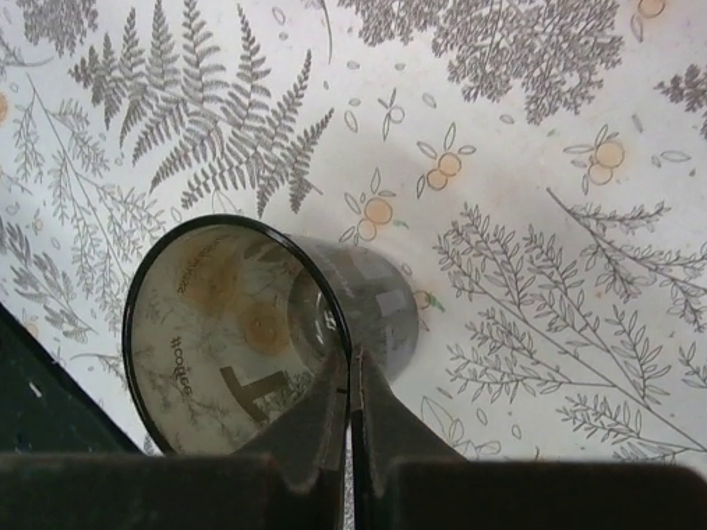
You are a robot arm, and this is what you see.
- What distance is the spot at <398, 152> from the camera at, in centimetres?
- around 23.7 centimetres
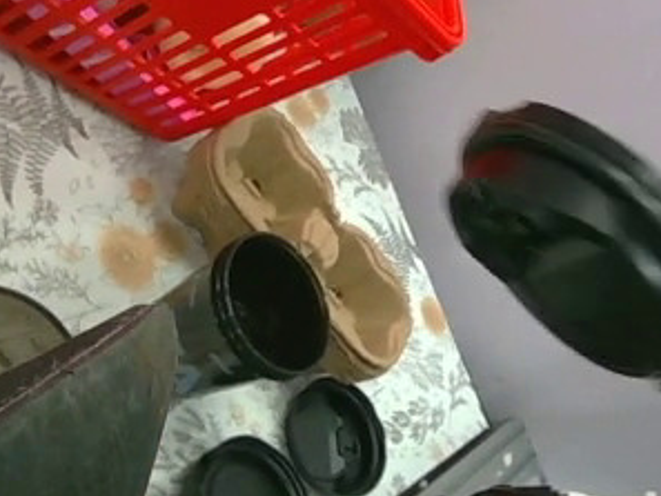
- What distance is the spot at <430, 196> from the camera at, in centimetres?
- around 92.5 centimetres
